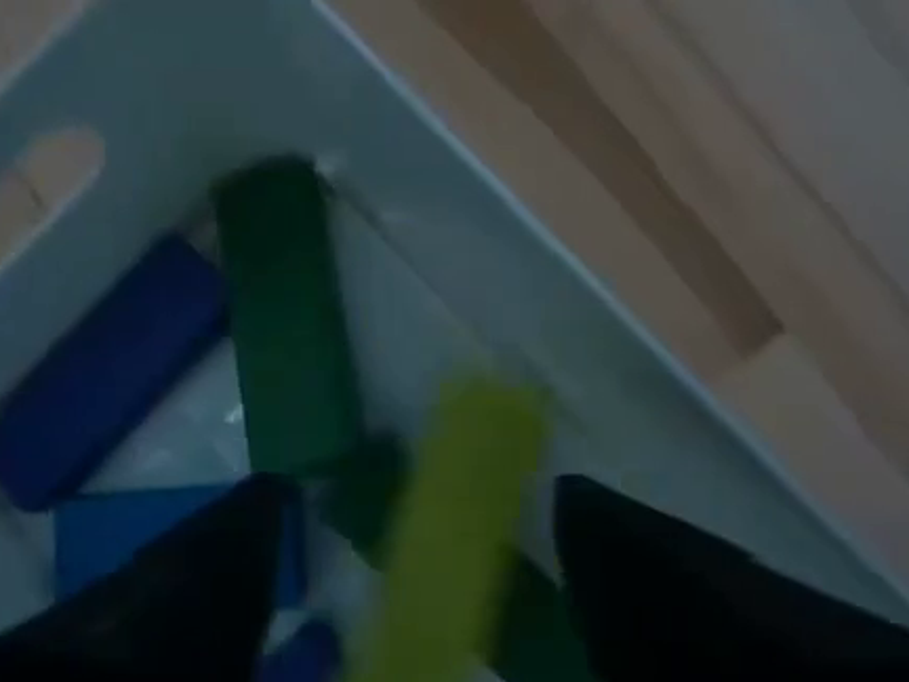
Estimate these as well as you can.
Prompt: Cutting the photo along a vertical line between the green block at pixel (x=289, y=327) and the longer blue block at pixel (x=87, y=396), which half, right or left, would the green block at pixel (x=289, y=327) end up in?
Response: right

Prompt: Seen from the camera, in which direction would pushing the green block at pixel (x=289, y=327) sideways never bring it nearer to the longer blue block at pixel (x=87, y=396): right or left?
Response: right

